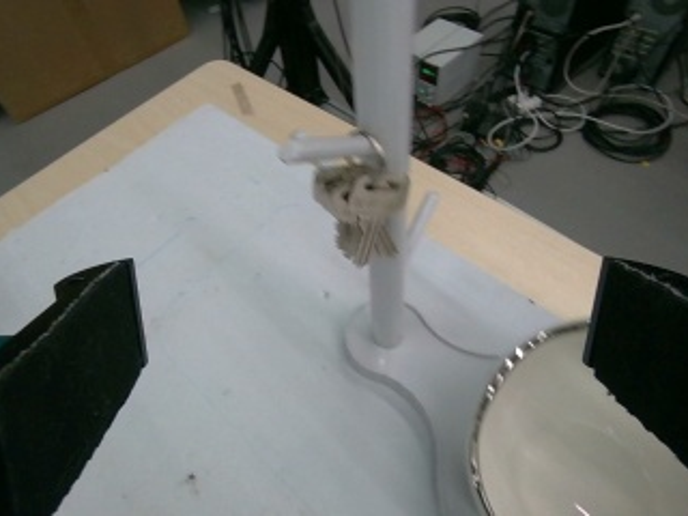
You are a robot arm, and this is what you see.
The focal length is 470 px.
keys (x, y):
(360, 211)
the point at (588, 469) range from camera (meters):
0.27
